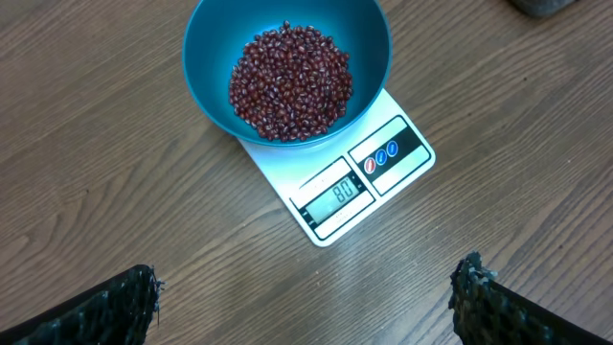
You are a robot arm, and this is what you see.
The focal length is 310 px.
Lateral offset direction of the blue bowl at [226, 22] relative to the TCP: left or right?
Looks like left.

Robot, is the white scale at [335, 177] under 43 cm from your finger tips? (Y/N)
Y

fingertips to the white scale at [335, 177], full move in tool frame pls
Go 2.8 cm to the right, 6.7 cm down and 20.3 cm forward.

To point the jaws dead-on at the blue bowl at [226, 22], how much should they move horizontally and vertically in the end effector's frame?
The in-plane displacement from the gripper axis to the blue bowl at [226, 22] amounts to 7.4 cm to the left and 7.2 cm up.

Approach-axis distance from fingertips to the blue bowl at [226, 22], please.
Approx. 24.6 cm.

